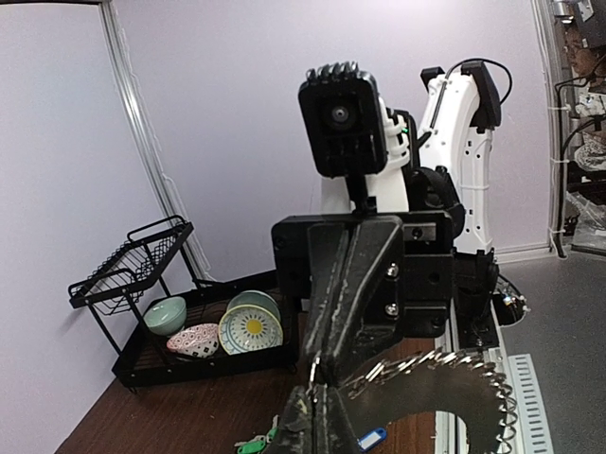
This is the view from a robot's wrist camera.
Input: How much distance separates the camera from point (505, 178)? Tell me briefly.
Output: 61 centimeters from the camera.
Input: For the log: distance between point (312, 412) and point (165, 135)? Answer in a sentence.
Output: I'd say 90 centimeters.
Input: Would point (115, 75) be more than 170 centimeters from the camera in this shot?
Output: no
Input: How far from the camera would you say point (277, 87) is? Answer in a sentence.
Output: The camera is 67 centimeters from point (277, 87).
